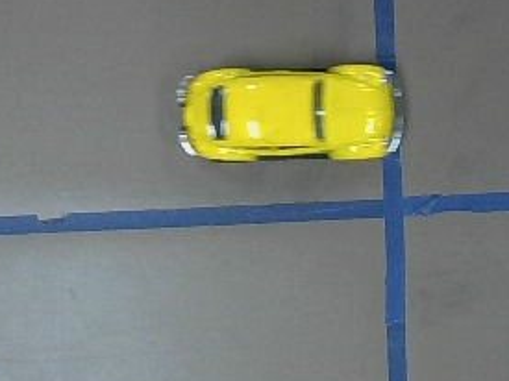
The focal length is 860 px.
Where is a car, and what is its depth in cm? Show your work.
Position in the image: (339, 111)
Endpoints: (182, 115), (400, 111)
Size in the image = sqrt((400 - 182)^2 + (115 - 111)^2) = 218 px
Physical size ≈ 11.3 cm
Depth = focal length * physical size / size in the image = 860 * 11.3 / 218 = 44.6 cm
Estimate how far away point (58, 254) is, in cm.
46.5
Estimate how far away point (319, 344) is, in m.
0.469
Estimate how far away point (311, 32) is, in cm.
44.9
